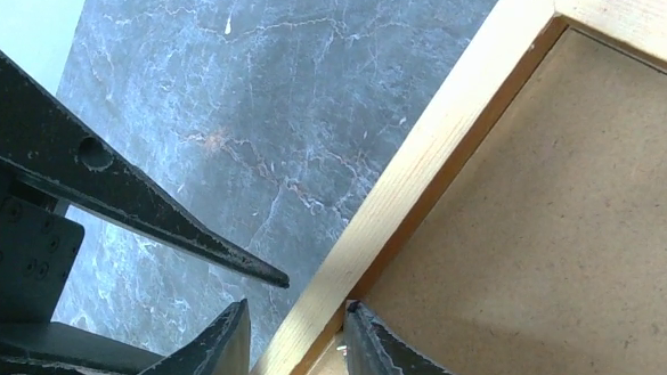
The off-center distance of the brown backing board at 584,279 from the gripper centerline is 6.4 cm to the right.
